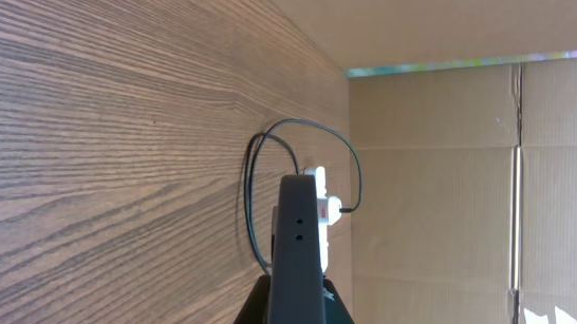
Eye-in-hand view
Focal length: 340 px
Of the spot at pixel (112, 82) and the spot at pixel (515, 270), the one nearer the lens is the spot at pixel (112, 82).
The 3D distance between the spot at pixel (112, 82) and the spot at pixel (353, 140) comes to 818 millimeters.
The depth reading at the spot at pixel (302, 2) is 531 millimeters.
